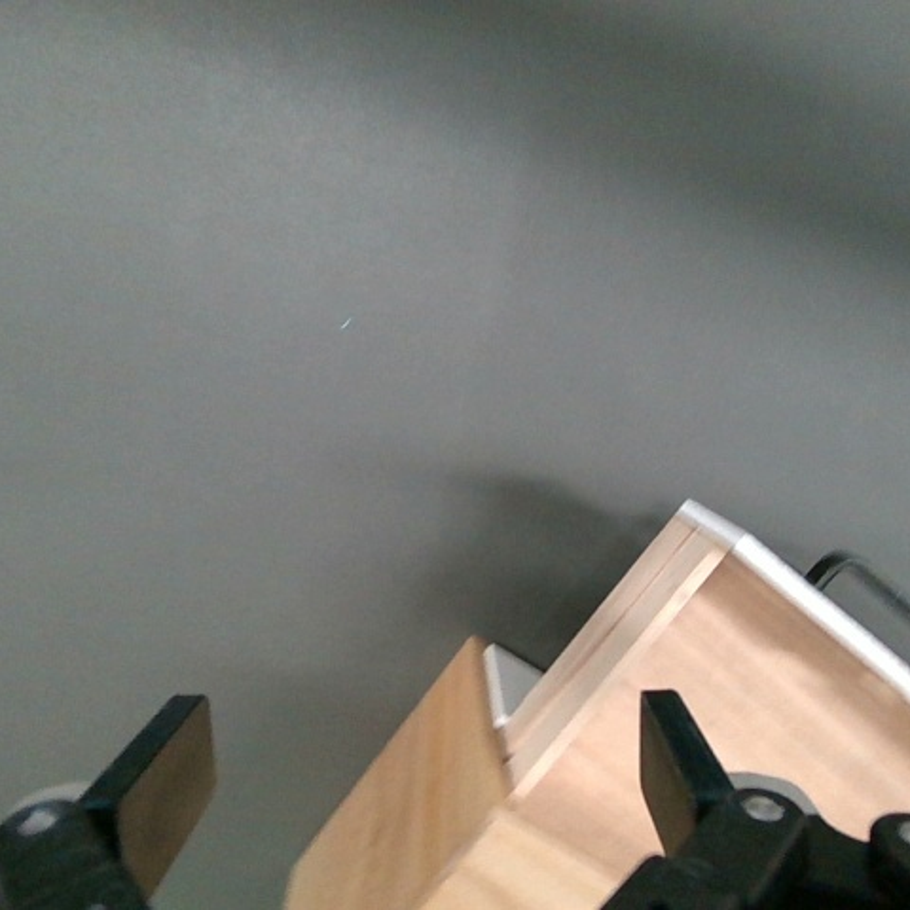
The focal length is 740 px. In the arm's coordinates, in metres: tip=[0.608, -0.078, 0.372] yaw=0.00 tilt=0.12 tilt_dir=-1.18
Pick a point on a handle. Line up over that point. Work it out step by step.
Handle: pixel (838, 560)
Spot straight below the gripper: (436, 444)
Offset right in the picture ≈ 0.229 m
Offset up in the picture ≈ -0.050 m
Picture right, in the arm's axes = (cos(yaw), sin(yaw)) = (cos(0.00), sin(0.00)) = (1.000, 0.000)
Picture up, in the arm's axes = (-sin(yaw), cos(yaw)) = (0.000, 1.000)
Move = offset right × picture right + offset up × picture up = 0.229 × (1.000, 0.000) + (-0.050) × (0.000, 1.000) = (0.229, -0.050) m
Goal = tip + move = (0.608, -0.078) + (0.229, -0.050) = (0.837, -0.128) m
Distance to move = √(0.229² + (-0.050)²) = 0.234 m
Lined up before the move (within 0.02 m)? 0.234 ≥ 0.02, so no
